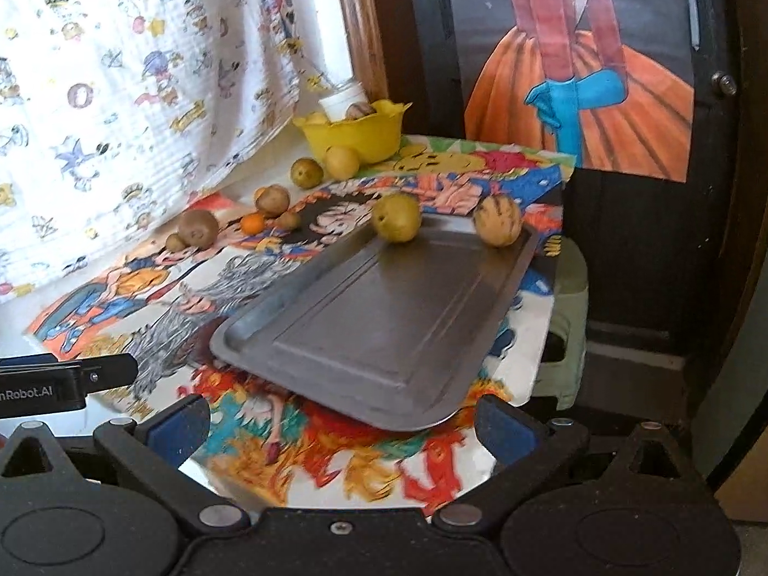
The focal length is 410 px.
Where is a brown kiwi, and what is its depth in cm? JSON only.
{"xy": [198, 227], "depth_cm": 49.3}
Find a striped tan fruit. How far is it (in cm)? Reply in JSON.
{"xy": [498, 221], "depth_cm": 36.9}
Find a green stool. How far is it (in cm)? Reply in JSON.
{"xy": [565, 327], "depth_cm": 81.5}
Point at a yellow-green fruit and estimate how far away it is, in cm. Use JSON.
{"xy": [396, 217], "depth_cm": 41.2}
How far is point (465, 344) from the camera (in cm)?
28.7
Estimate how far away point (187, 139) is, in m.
0.523
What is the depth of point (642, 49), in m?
0.598
